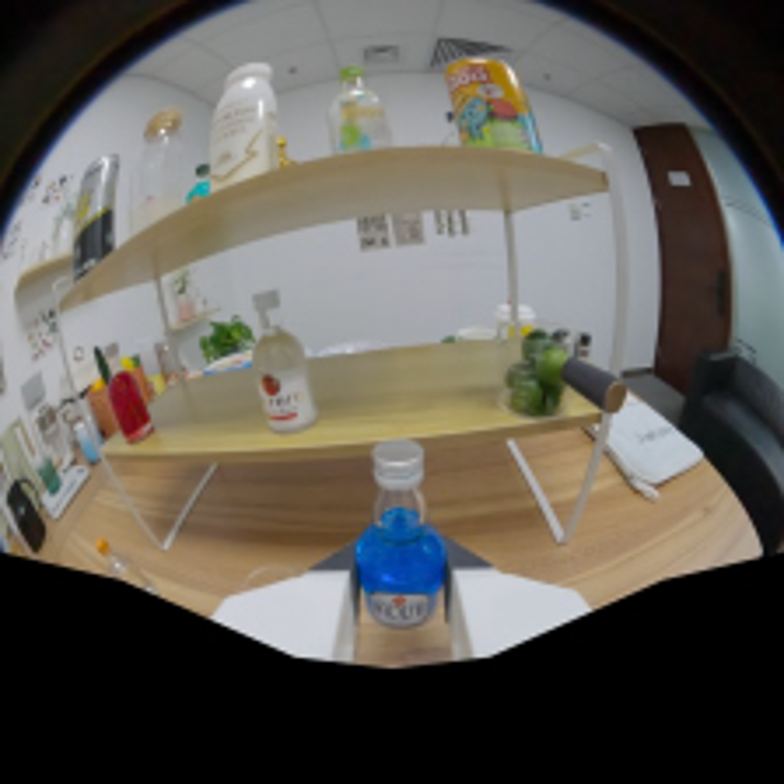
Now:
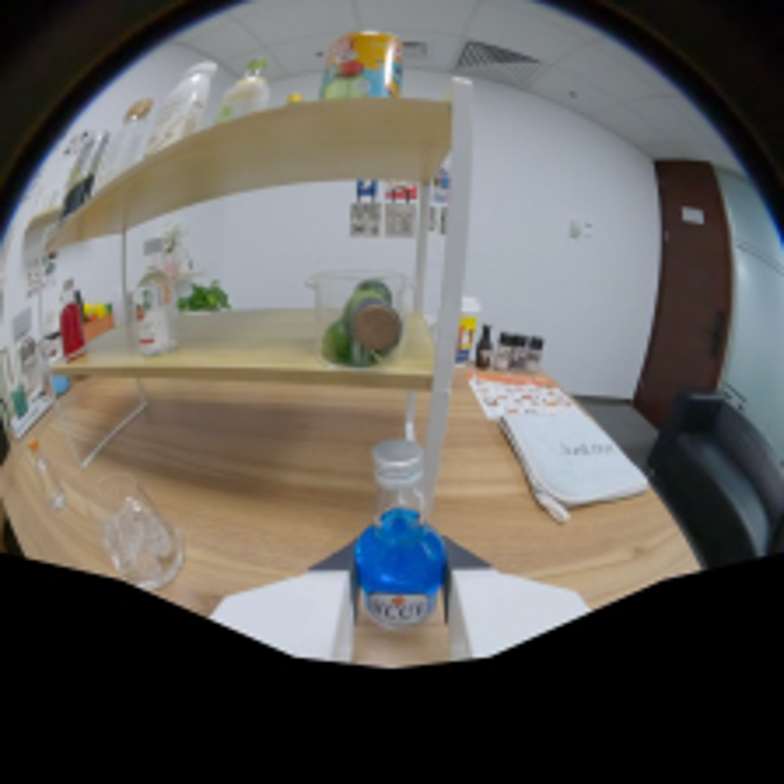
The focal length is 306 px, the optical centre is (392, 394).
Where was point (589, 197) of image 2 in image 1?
hidden
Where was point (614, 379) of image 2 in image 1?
[633, 351]
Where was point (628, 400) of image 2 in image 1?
[649, 369]
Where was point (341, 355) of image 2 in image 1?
[537, 408]
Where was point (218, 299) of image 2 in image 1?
[243, 334]
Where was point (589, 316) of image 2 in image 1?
[602, 294]
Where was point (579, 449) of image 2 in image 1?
[649, 435]
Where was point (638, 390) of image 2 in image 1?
[657, 358]
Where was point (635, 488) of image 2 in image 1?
[695, 460]
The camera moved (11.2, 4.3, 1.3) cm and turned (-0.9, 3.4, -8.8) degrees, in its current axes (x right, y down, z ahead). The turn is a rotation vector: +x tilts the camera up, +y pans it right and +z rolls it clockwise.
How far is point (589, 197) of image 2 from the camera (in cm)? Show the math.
Same point in image 1: hidden, so can't triangulate
Depth ≈ 154.1 cm
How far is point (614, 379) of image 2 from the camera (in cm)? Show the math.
Same point in image 1: (633, 351)
Lens distortion: too large to triangulate
Depth ≈ 220.7 cm
